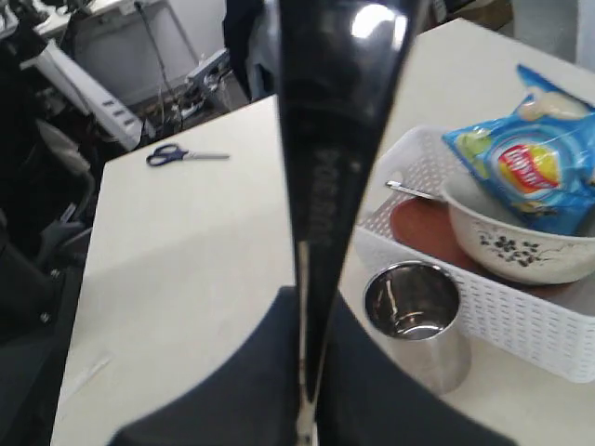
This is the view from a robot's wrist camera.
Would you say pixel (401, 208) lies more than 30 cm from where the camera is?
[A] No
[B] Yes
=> B
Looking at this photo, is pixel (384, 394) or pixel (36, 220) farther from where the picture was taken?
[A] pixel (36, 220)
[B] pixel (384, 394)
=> A
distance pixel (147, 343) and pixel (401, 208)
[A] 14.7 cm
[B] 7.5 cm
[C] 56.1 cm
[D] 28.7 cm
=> D
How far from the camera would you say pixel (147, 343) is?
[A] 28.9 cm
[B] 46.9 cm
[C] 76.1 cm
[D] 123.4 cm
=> B
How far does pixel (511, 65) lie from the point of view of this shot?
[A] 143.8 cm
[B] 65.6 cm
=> B
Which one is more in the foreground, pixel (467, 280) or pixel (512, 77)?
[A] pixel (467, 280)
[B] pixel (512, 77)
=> A
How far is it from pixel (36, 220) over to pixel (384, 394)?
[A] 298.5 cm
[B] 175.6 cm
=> B
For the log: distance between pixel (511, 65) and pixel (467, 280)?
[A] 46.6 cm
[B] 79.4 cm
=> A
